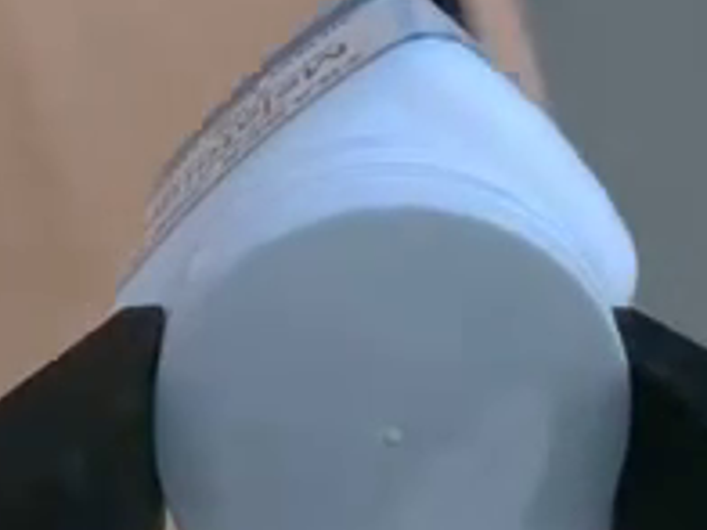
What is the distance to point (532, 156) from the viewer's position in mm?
107

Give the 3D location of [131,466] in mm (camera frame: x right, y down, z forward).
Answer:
(-16, 15, 86)

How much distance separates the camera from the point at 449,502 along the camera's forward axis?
9.4 cm

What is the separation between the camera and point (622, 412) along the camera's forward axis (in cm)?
9.7

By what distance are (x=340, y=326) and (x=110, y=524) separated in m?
0.022

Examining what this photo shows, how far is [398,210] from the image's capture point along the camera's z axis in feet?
0.288

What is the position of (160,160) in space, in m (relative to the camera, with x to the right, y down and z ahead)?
(-0.035, -0.019, 0.209)

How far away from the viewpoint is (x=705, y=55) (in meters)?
1.223

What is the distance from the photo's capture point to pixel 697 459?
0.284 ft

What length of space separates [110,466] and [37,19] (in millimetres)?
138

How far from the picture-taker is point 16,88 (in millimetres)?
200

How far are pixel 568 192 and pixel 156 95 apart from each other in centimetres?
11.7

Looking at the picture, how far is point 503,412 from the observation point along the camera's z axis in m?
0.092

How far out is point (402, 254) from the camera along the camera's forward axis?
0.089m

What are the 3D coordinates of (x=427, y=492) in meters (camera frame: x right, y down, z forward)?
(0.006, 0.017, 0.093)
